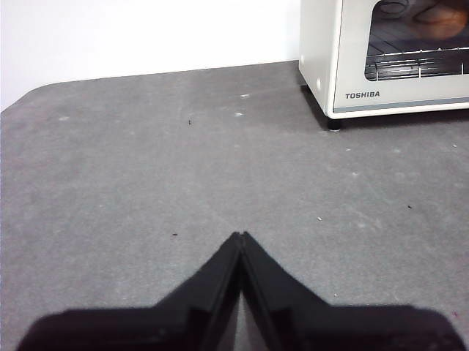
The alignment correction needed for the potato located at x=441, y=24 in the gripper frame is 22 cm right and 10 cm up.
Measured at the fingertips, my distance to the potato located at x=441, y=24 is 37 cm.
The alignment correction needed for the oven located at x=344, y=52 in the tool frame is 12 cm right and 7 cm up.
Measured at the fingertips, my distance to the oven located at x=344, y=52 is 32 cm.
